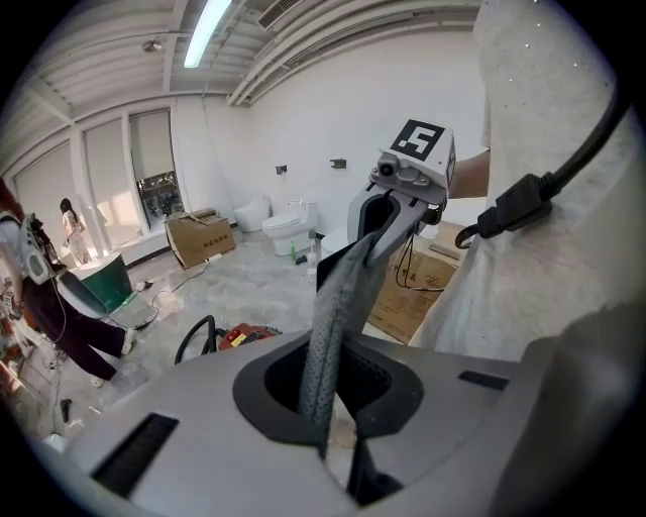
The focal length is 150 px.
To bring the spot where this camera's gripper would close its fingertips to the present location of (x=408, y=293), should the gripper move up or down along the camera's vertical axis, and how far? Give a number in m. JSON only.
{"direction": "down", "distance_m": 0.141}

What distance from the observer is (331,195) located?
1.91m

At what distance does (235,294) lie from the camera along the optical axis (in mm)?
1297

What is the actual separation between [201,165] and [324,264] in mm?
3379

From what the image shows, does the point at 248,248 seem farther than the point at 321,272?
Yes

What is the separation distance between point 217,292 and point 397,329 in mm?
1573

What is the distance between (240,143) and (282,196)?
59.06 inches

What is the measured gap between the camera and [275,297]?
1.29 metres

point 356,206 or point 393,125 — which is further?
point 393,125

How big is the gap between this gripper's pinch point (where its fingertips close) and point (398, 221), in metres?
0.13

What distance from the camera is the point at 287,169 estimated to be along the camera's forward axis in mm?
2207

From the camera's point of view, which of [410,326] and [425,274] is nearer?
[425,274]

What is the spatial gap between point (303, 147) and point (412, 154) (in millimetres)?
2251

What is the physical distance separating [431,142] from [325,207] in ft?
6.61

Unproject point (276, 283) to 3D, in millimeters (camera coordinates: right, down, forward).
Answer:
(-460, 265, 1460)

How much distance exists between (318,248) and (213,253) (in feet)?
4.83

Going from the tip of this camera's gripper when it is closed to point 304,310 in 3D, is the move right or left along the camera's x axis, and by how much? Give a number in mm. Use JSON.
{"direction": "left", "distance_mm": 153}

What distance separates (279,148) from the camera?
212.3cm

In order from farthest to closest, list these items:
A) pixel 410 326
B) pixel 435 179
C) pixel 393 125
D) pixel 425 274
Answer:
pixel 393 125, pixel 410 326, pixel 425 274, pixel 435 179

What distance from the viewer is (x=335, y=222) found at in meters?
2.04

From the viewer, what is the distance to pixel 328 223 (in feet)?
7.00

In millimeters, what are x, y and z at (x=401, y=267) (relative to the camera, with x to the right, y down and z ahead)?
(396, 53, 719)

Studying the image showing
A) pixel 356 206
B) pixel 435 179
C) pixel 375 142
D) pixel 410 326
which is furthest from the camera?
pixel 375 142

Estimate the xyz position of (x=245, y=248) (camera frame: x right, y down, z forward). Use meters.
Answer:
(-1.130, -0.112, 2.107)

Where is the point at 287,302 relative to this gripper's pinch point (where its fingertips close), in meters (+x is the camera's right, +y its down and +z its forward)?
(-0.307, 0.336, 1.133)

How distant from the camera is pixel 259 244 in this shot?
221.9 cm

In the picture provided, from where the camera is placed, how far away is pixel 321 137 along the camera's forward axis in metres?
1.63
